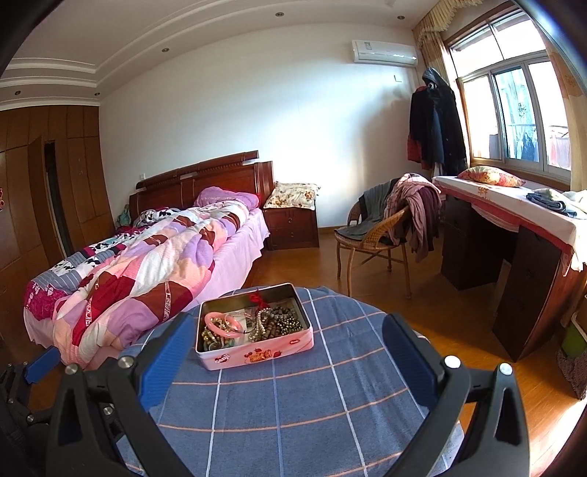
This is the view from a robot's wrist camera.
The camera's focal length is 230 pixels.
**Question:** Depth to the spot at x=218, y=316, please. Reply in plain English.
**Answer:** The camera is separated from the spot at x=218, y=316 by 41 centimetres.

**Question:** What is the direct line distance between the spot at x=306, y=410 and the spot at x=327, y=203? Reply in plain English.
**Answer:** The 3D distance between the spot at x=306, y=410 and the spot at x=327, y=203 comes to 243 centimetres.

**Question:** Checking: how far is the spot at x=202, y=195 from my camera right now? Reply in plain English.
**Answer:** The distance from the camera to the spot at x=202, y=195 comes out to 217 centimetres.

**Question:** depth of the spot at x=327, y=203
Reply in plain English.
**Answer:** The spot at x=327, y=203 is at a depth of 252 centimetres.

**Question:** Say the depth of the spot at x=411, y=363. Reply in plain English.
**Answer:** In camera coordinates, the spot at x=411, y=363 has a depth of 7 centimetres.

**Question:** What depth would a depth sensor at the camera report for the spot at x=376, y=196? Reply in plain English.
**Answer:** In this image, the depth of the spot at x=376, y=196 is roughly 146 centimetres.

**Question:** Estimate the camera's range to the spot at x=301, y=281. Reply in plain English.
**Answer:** The spot at x=301, y=281 appears at a camera distance of 177 centimetres.

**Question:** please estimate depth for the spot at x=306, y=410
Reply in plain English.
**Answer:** The z-distance from the camera to the spot at x=306, y=410 is 25 centimetres.

